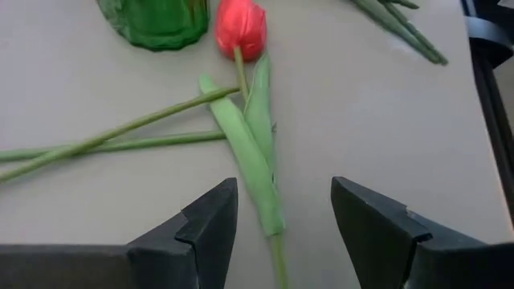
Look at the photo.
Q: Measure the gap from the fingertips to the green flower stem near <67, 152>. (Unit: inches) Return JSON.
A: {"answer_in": 4.3}
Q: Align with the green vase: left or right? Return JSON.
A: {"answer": "left"}
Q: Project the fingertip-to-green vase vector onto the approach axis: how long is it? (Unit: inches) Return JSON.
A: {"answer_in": 2.7}
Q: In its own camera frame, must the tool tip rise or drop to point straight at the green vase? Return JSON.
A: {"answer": "up"}
